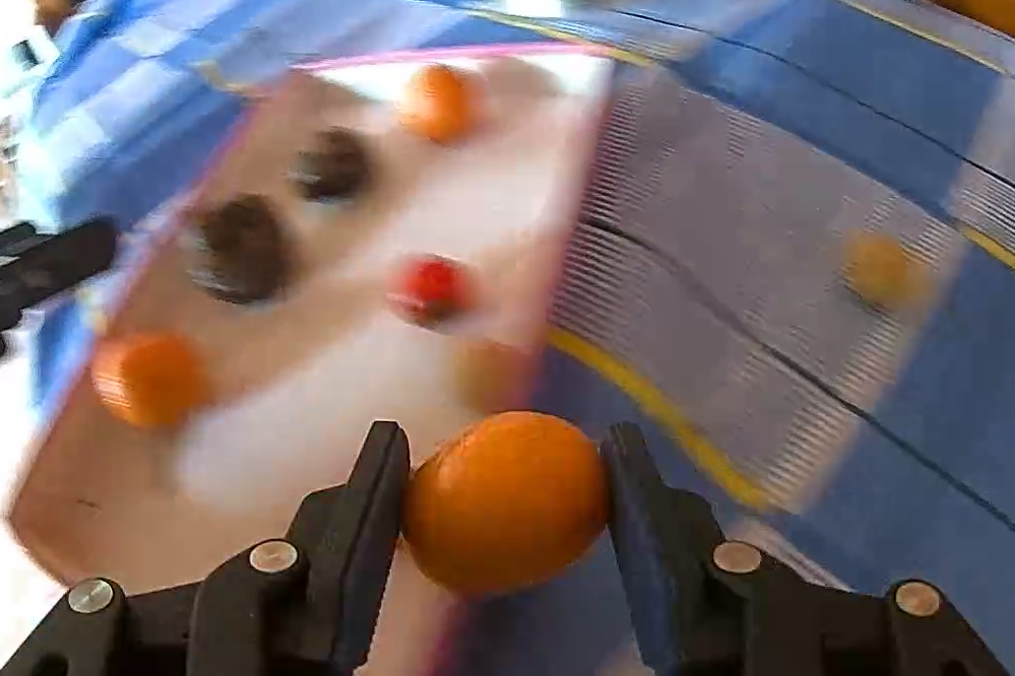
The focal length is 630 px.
In a Cartesian frame with y pointing up over the image, would subtracting the y of the orange seen at x=507, y=503 from the y of the red fruit seen at x=434, y=288 give a positive or negative number?
=> Positive
If the rule is 'grab the orange seen at x=507, y=503 unless it is closer to the camera than the red fruit seen at x=434, y=288', should the orange seen at x=507, y=503 be grabbed?
=> No
Suppose the lens is sharp at the distance of the orange seen at x=507, y=503. Is the red fruit seen at x=434, y=288 blurry from being in front of the focus or behind the focus?
=> Behind the focus
